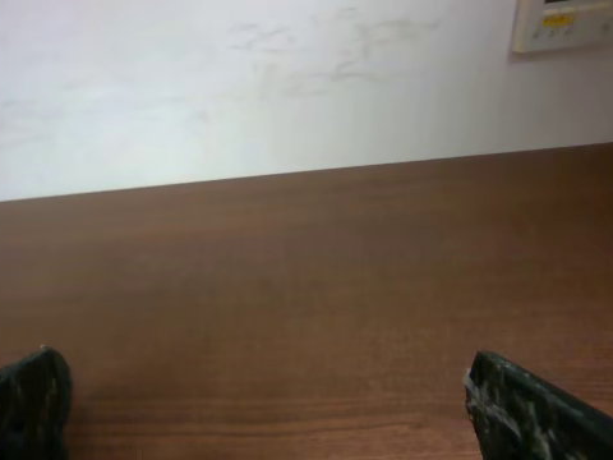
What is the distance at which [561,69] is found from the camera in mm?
588

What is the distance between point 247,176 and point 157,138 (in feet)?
0.462

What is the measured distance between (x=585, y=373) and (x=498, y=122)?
1.345ft

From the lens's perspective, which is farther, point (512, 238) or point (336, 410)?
point (512, 238)

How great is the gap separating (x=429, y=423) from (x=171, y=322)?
218mm

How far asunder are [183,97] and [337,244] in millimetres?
300

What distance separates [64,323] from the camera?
14.17 inches

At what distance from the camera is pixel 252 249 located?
0.451 m

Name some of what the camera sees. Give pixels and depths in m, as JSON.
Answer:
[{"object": "white wall", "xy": [178, 88], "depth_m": 0.547}, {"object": "pale wall panel", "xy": [574, 19], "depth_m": 0.544}]

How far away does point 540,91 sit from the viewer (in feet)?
1.963

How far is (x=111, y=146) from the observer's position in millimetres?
575

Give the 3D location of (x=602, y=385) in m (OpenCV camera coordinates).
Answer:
(0.193, 0.102, 0.292)

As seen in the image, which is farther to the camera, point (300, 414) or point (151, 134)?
point (151, 134)

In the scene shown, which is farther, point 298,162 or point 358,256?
point 298,162

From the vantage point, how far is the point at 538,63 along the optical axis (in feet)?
1.902

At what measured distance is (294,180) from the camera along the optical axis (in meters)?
0.599

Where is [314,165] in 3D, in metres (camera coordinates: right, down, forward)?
(0.011, -0.096, 0.620)

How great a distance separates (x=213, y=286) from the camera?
398 mm
